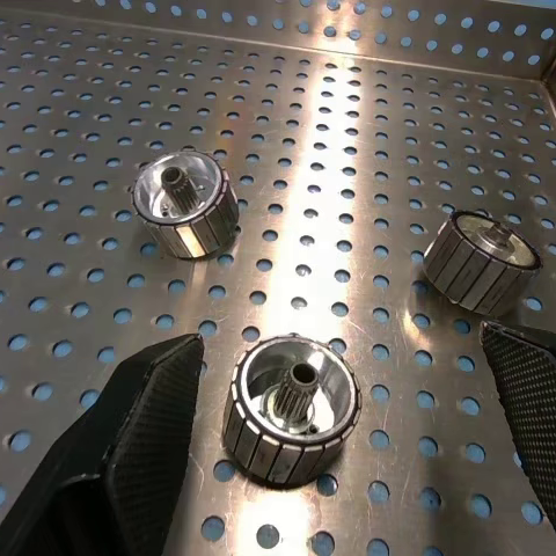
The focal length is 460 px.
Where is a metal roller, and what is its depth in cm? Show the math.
Location: (480, 263)
Edge pixels: (439, 234), (519, 293)
Apparent size = sqrt((519 - 439)**2 + (293 - 234)**2) = 99 px
True size ~ 3.4 cm
Depth = focal length * true size / apparent size = 460 * 3.4 / 99 = 15.8 cm
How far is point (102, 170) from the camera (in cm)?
19.8
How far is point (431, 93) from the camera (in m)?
0.25
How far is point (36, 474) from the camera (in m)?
0.06
